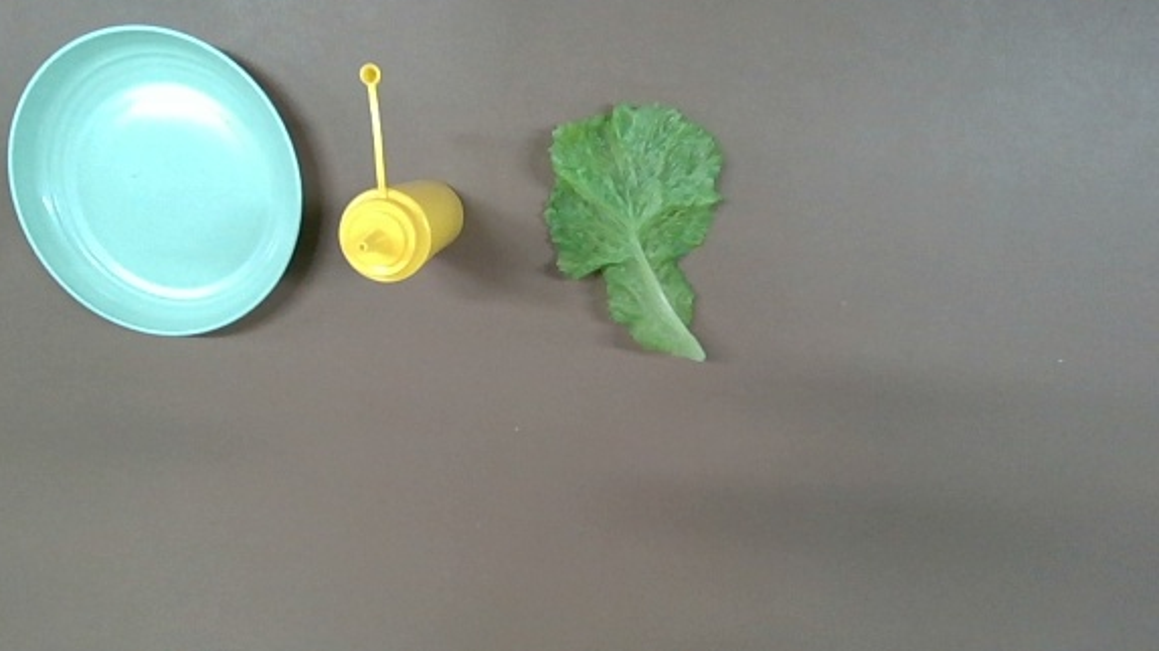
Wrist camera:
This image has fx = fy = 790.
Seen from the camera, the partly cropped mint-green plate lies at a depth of 20.9 inches.
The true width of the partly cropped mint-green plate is 7.8 inches.
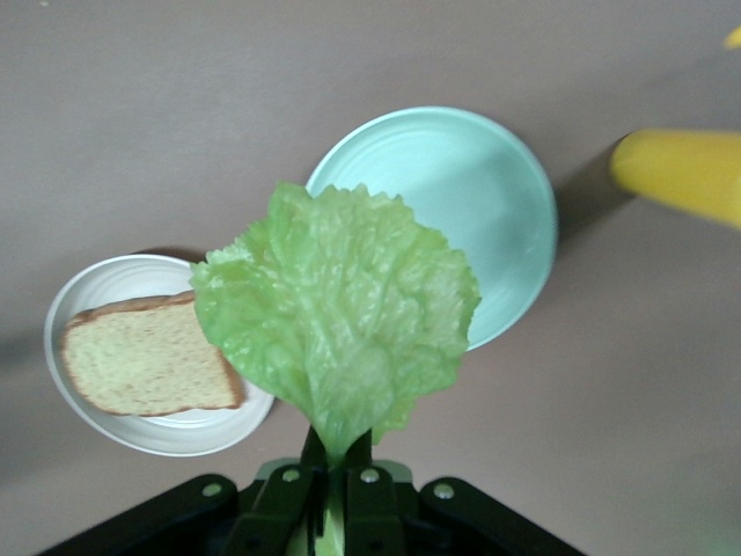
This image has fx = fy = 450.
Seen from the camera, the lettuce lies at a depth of 5.6 inches.
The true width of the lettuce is 2.9 inches.
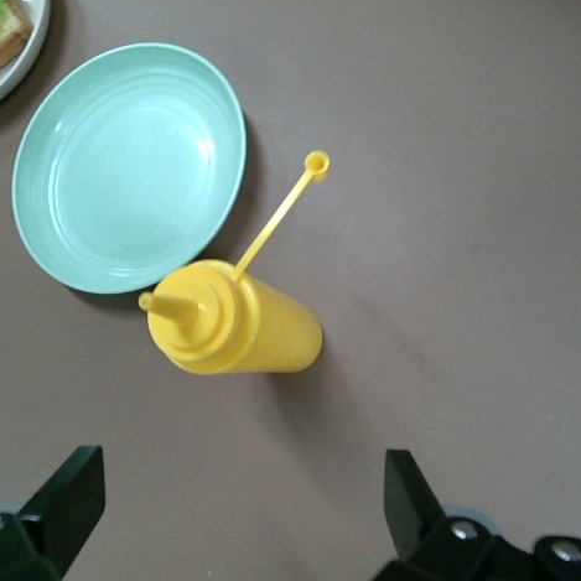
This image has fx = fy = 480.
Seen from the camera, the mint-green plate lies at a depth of 15.0 inches.
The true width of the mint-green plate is 7.8 inches.
